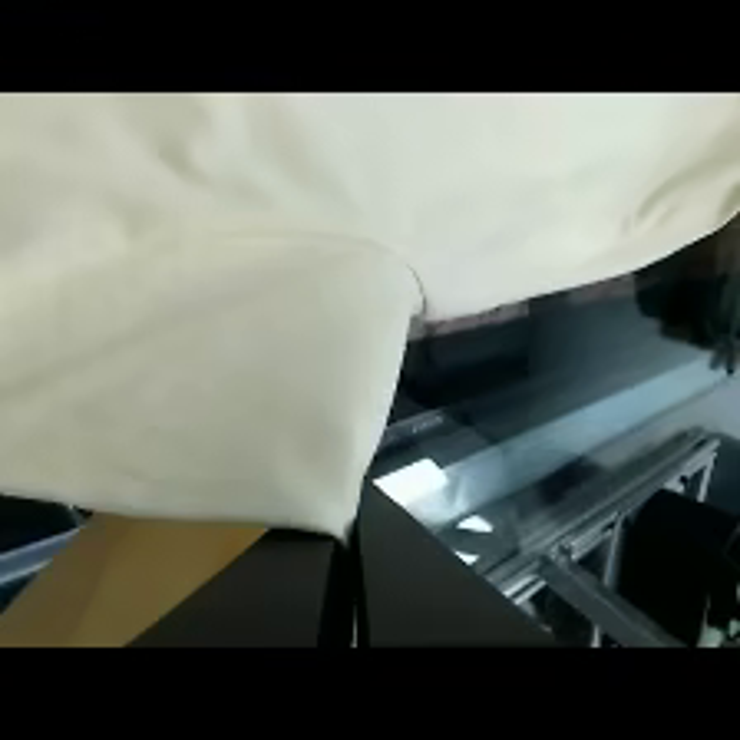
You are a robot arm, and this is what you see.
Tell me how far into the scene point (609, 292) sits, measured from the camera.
Approx. 58.2 cm
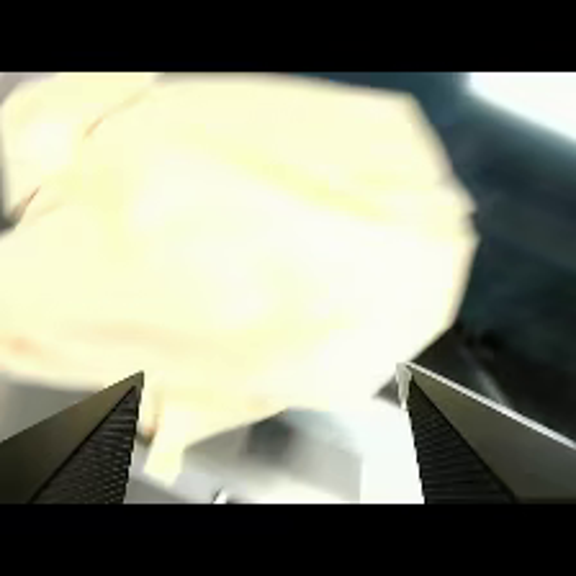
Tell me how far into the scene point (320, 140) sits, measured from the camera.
Approx. 35.2 cm
